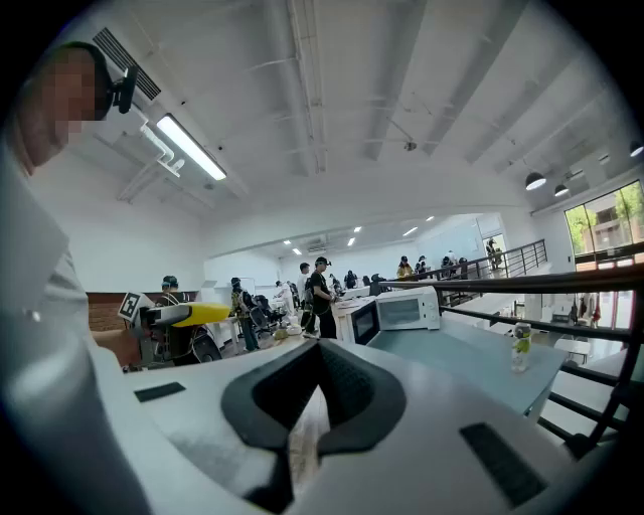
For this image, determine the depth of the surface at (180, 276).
Approximately 2.06 m
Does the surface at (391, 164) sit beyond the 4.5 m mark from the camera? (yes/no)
No
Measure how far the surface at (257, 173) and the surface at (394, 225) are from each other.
Approximately 4.71 m
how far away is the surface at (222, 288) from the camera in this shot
Approximately 3.07 m
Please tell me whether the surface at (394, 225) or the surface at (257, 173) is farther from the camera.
The surface at (394, 225)
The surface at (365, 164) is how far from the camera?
Approximately 2.67 m
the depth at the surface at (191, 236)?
Approximately 2.42 m
